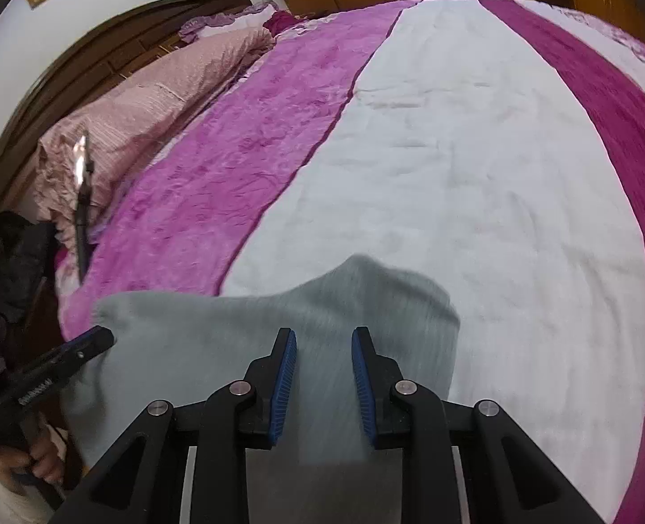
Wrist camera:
[request] How far does the camera sit from the point at [376, 62]?
A. 33.8 centimetres
B. 16.2 centimetres
[reply] A
[request] For this image, determine the depth of the point at [111, 309].
A. 20.0 centimetres
B. 3.5 centimetres
C. 6.2 centimetres
D. 11.2 centimetres
[reply] A
[request] Range to the point at [529, 299]?
A. 10.9 centimetres
B. 50.1 centimetres
C. 23.3 centimetres
D. 5.1 centimetres
[reply] A
[request] Please report how much more distance separates the camera from the point at [421, 48] than from the point at [95, 327].
A. 6.0 centimetres
B. 9.4 centimetres
C. 3.8 centimetres
D. 14.8 centimetres
[reply] D
[request] Is the point at [434, 326] nearer to the camera than the point at [276, 90], or the other way round?
A. the point at [276, 90]
B. the point at [434, 326]
[reply] B
[request] Kindly provide the distance between the point at [376, 62] and the point at [434, 326].
A. 236.9 centimetres
B. 40.8 centimetres
C. 73.4 centimetres
D. 131.8 centimetres
[reply] B
